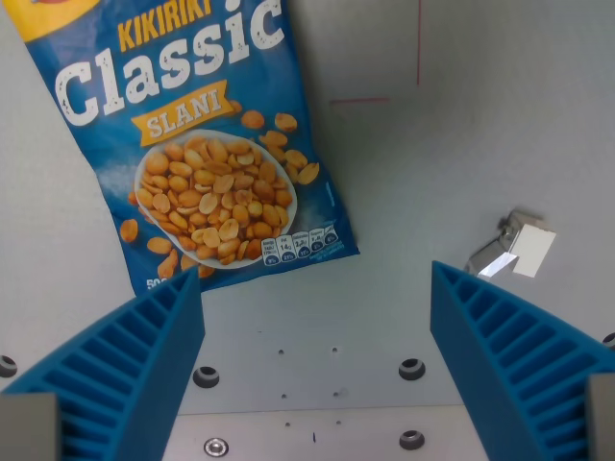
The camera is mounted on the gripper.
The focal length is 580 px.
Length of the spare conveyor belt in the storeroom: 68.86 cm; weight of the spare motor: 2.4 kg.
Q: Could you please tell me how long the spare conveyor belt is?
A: 68.86 cm
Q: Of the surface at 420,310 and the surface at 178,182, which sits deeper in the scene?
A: the surface at 420,310
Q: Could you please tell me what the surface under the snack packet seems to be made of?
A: It seems to be made of smooth grey metal.
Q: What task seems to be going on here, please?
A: Picking up a snack packet
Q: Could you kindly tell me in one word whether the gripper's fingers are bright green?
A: Blue
